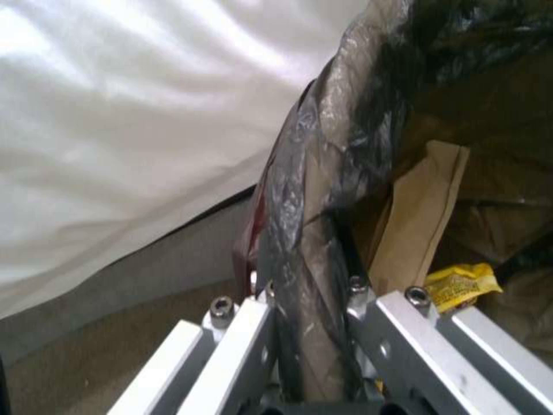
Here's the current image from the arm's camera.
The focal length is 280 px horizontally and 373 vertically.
> How much distance separates the camera from point (x=158, y=117) in centimetres?
It's about 25.7 cm away.
> How much distance separates the camera from point (x=54, y=238) in centimetres?
It's about 27.6 cm away.
> How much distance separates the camera from point (x=159, y=167) in centimetres?
It's about 28.2 cm away.
> How much distance separates the camera from point (x=298, y=34) in centimetres?
It's about 27.9 cm away.
> How much distance separates the camera from point (x=174, y=271) in centimetres?
It's about 49.8 cm away.
